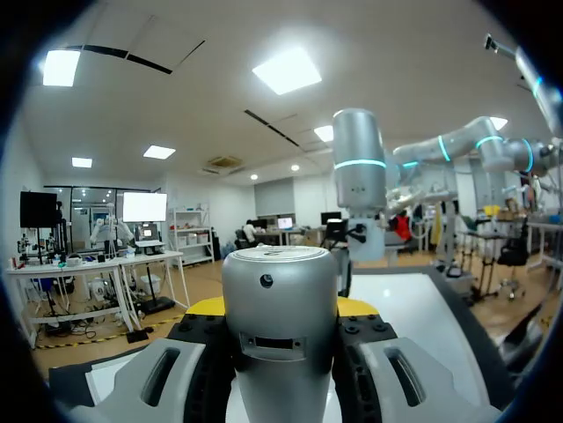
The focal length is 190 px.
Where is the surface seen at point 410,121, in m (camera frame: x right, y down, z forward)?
(2.240, -1.737, 2.472)

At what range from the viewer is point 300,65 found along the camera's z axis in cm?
147.0

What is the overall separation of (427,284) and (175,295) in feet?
9.825

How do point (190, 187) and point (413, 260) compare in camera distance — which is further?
point (190, 187)

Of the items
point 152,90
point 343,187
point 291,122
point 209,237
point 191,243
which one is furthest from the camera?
point 209,237

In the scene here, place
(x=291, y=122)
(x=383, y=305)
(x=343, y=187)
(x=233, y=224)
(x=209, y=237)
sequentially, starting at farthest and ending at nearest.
(x=233, y=224) → (x=209, y=237) → (x=291, y=122) → (x=383, y=305) → (x=343, y=187)

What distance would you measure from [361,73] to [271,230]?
4727mm

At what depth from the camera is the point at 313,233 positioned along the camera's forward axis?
513.6 centimetres

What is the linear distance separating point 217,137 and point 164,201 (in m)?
1.632

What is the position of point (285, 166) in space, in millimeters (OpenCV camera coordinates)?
(-11, -1392, 4911)

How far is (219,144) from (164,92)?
1.782 metres

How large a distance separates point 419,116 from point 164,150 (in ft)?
15.774

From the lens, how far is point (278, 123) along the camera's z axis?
285.0 centimetres

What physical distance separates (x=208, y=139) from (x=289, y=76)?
2.072m

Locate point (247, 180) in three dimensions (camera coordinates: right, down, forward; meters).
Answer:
(-1.207, -1.183, 5.733)

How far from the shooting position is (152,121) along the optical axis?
6.640ft

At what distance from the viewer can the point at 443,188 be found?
1498mm

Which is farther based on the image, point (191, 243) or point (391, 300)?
point (191, 243)

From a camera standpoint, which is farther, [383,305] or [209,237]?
[209,237]

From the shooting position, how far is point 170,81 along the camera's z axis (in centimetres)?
141.1

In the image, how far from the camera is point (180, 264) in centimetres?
181.4

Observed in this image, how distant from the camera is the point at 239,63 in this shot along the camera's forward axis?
56.16 inches

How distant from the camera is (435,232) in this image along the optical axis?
10.643 ft
